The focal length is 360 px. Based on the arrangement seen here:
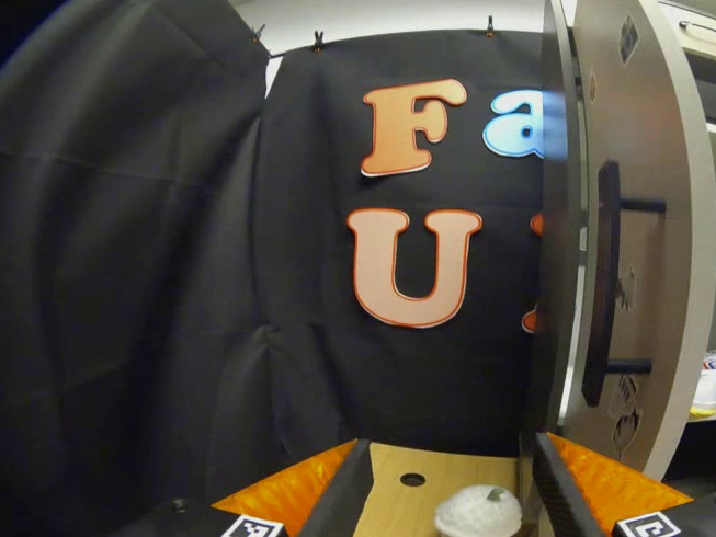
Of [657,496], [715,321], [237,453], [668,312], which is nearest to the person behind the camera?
[657,496]

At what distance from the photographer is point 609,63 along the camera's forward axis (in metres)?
0.199

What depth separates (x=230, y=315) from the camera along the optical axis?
0.768 metres

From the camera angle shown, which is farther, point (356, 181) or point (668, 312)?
point (356, 181)

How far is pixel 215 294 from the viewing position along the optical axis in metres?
0.746

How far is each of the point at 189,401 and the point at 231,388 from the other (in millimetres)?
118

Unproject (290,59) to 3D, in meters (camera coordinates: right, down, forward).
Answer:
(-0.272, -0.754, 0.939)

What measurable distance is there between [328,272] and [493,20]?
41.54 inches

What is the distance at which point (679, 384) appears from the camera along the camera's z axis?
9.9cm

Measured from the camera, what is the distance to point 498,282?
74.0 centimetres

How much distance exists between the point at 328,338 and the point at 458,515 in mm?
591

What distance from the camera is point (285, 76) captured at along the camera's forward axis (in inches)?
36.52

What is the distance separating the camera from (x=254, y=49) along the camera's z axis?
2.803 ft

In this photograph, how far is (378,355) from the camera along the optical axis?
85.1 cm

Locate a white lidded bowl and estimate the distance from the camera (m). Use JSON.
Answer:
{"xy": [478, 522], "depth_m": 0.366}

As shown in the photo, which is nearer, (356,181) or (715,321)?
(715,321)

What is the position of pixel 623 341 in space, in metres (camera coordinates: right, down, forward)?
(0.173, 0.056, 0.179)

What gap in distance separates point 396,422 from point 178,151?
35.58 inches
